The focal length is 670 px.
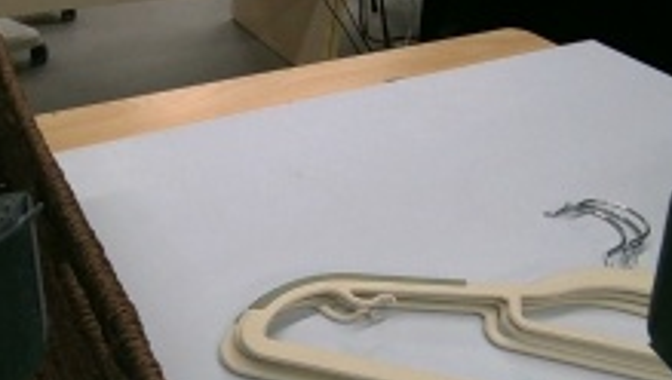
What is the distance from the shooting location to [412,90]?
609mm

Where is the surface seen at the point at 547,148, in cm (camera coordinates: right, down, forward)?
(16.9, -3.4, 55.3)

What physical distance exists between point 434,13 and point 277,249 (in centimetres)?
140.1

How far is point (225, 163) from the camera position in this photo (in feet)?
1.564

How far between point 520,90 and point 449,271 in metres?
0.288

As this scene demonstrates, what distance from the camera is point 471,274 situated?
41.2 centimetres

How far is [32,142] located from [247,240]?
174 millimetres

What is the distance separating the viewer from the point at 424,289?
385 millimetres

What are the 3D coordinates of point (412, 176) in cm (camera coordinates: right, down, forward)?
(5.5, -1.0, 49.4)

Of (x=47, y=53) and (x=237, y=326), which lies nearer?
(x=237, y=326)

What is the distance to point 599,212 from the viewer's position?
1.586 ft

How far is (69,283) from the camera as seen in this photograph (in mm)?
259

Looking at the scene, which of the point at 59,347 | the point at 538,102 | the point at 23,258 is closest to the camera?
the point at 23,258

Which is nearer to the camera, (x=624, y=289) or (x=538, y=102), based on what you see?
(x=624, y=289)

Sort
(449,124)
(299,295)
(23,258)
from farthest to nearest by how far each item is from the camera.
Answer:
1. (449,124)
2. (299,295)
3. (23,258)

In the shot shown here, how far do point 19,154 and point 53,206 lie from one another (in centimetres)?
7.1

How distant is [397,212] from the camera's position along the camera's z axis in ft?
1.487

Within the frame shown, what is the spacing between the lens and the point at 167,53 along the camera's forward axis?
2037 mm

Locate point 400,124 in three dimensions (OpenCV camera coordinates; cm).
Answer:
(5.2, -5.4, 55.6)

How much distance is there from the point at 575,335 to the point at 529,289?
0.038m

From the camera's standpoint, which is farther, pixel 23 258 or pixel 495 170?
pixel 495 170

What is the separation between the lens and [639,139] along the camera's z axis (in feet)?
1.918

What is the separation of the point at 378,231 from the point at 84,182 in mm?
200
